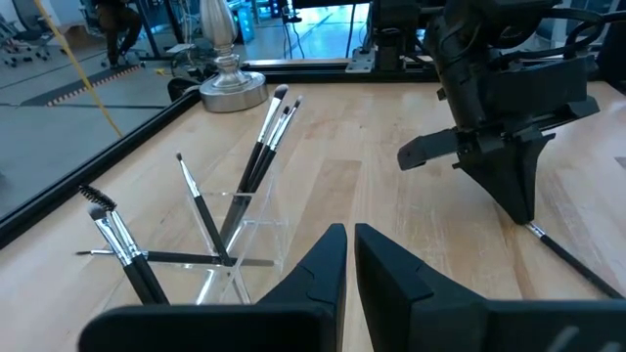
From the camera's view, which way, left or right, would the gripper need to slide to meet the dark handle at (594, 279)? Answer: right
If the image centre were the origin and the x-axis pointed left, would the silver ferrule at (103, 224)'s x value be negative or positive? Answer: positive
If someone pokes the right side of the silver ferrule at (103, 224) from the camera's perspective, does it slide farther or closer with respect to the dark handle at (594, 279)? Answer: farther
